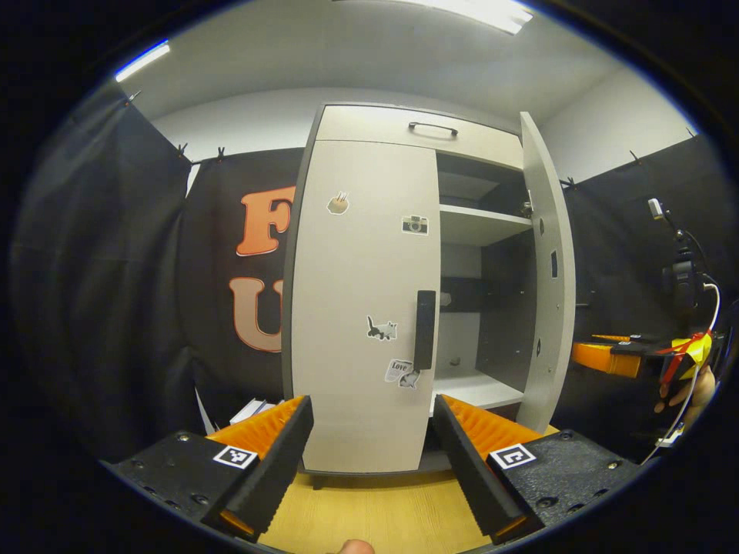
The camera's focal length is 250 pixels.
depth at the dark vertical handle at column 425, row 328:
387 millimetres
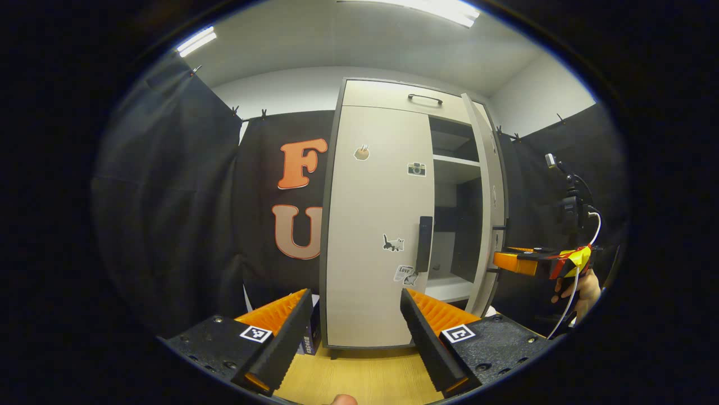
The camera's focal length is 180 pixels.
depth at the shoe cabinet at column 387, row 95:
472 millimetres
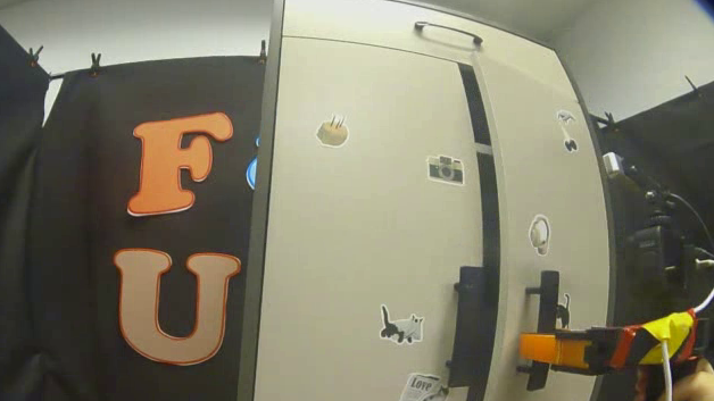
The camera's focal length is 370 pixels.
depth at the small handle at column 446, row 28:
554 millimetres
